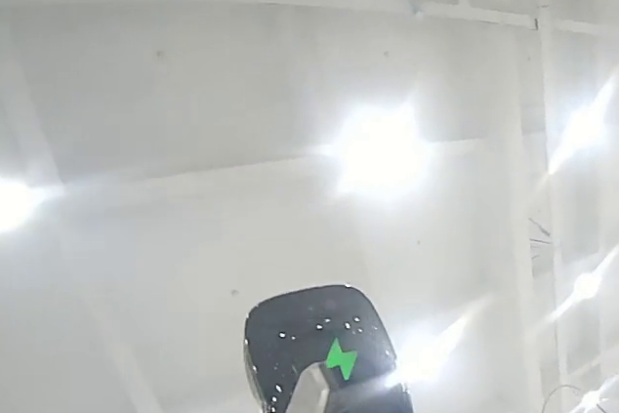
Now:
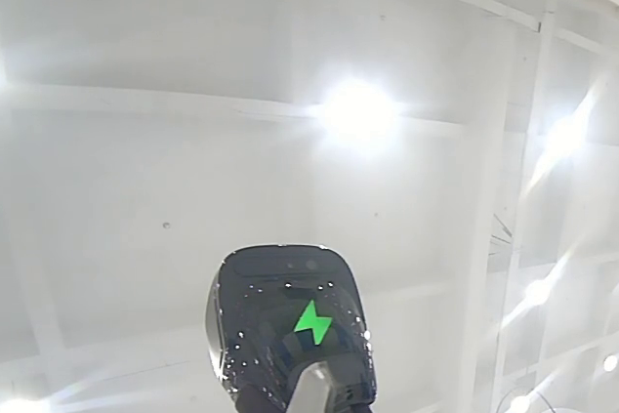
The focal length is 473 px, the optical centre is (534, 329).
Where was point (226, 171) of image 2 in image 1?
[272, 232]
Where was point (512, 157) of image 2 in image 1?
[534, 158]
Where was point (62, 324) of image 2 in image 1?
[157, 400]
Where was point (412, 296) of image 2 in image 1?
[464, 313]
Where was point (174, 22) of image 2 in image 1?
[199, 105]
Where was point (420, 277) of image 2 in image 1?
[468, 294]
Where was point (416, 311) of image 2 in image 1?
[470, 328]
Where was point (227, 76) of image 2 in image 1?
[256, 144]
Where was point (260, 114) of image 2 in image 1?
[292, 172]
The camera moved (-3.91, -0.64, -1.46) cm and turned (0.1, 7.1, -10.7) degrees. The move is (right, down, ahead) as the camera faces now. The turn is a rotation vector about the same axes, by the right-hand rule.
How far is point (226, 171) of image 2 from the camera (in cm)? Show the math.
Same point in image 1: (272, 232)
Lens distortion: too large to triangulate
Depth by eye ≈ 325.0 cm
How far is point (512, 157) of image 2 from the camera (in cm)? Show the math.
Same point in image 1: (534, 158)
Lens distortion: small
With the camera's turn undone = (534, 158) rotated by (-0.1, -7.1, 10.7) degrees = (507, 156)
Parallax in x = 507 − 512 = -5 px, too small to triangulate
Depth by eye ≈ 461.8 cm
